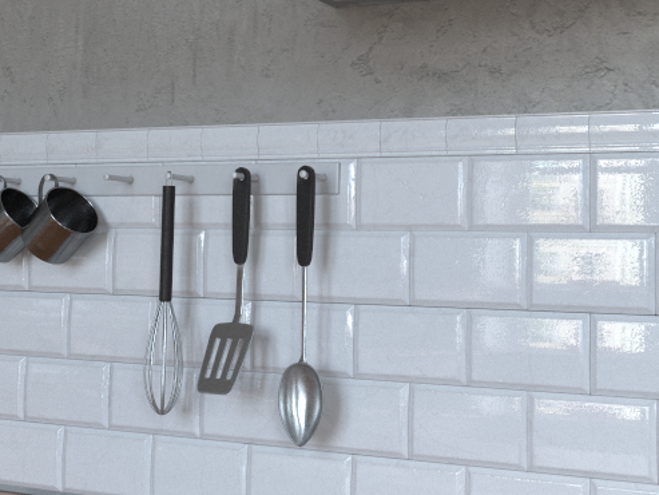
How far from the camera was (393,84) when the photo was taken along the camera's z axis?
77.0 inches

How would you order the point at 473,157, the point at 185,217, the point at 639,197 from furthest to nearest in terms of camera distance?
the point at 185,217
the point at 473,157
the point at 639,197

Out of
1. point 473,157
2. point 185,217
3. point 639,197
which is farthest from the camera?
point 185,217

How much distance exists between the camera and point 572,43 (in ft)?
6.00

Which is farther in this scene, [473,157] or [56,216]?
[56,216]

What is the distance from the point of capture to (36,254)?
82.1 inches

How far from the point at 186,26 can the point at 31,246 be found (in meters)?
0.48

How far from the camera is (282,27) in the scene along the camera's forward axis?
205cm

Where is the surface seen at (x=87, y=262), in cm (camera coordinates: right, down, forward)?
(-44, 3, 216)

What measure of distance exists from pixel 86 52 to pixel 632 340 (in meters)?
1.14

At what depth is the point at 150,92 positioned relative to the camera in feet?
7.09

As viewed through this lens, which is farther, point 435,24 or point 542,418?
point 435,24

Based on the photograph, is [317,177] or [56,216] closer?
[317,177]

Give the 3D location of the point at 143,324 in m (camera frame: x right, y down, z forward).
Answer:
(-0.33, 0.13, 2.11)

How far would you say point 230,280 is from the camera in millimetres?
2031

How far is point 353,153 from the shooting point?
6.37 ft

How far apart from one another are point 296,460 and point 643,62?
0.84m

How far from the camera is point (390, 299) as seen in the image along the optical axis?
1907mm

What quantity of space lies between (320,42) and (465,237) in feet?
1.44

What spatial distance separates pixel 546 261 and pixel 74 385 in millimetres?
900

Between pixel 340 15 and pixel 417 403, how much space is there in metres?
0.66

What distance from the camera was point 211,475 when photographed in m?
2.04

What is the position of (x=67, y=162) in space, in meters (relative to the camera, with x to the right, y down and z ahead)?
(-0.49, -0.16, 2.19)
